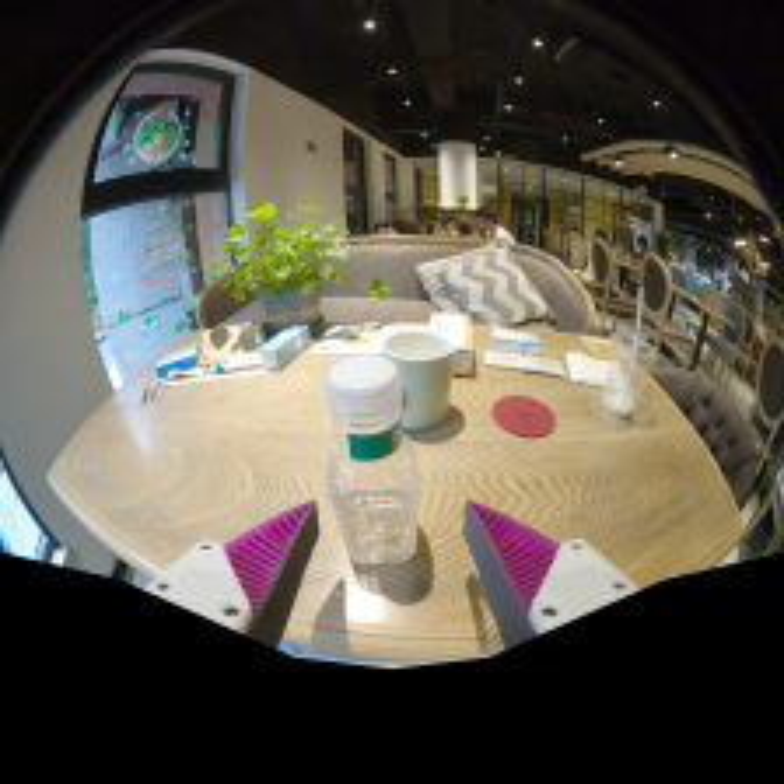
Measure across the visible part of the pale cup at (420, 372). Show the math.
Actual size ~ 12.2 cm
Opposite edges: (420, 330), (420, 428)
Apparent size = 428 - 330 = 98 px
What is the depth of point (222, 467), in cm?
31.1
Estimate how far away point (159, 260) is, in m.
1.096
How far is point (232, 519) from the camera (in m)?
0.250
